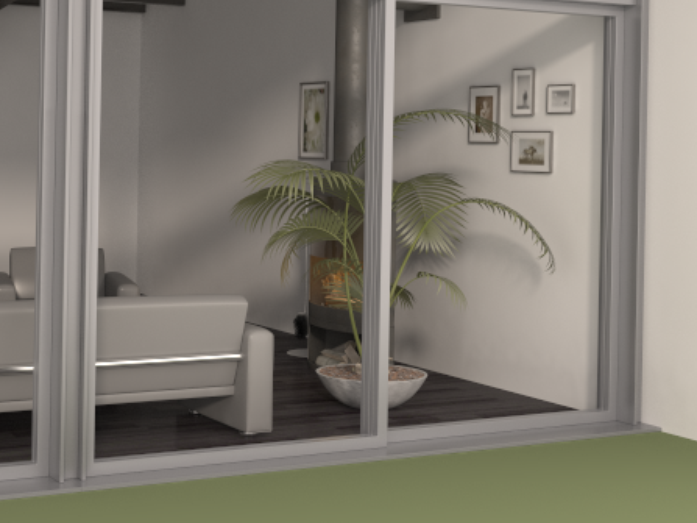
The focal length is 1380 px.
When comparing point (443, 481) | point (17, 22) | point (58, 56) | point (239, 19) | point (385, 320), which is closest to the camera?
point (58, 56)

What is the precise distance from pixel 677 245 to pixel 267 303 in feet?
14.5

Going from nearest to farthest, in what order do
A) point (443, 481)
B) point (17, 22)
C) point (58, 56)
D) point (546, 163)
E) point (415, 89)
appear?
point (58, 56) < point (443, 481) < point (546, 163) < point (415, 89) < point (17, 22)

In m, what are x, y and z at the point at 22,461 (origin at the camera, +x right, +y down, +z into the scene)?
(-1.40, 0.86, 5.91)

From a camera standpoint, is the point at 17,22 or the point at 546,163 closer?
the point at 546,163

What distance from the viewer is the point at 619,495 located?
6068 mm

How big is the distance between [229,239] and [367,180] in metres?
4.98

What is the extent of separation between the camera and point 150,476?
597 cm

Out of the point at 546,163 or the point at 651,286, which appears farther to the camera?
the point at 546,163

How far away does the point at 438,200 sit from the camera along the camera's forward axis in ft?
28.1

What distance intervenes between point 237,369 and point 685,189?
2465mm

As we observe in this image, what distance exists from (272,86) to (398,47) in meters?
1.78

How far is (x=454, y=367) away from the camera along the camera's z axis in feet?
29.4

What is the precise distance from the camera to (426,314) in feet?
30.2

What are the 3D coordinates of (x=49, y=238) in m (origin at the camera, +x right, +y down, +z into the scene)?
(-1.27, -0.10, 5.81)

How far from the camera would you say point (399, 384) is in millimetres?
7612

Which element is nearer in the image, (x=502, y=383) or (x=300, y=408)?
(x=300, y=408)

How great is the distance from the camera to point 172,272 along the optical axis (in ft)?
41.2

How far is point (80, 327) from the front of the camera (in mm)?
5844

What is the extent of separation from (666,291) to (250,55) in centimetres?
487

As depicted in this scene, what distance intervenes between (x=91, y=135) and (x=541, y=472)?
2.54 metres

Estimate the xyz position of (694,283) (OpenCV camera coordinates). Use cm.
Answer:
(174, 10, 723)

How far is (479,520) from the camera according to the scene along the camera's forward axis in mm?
5576
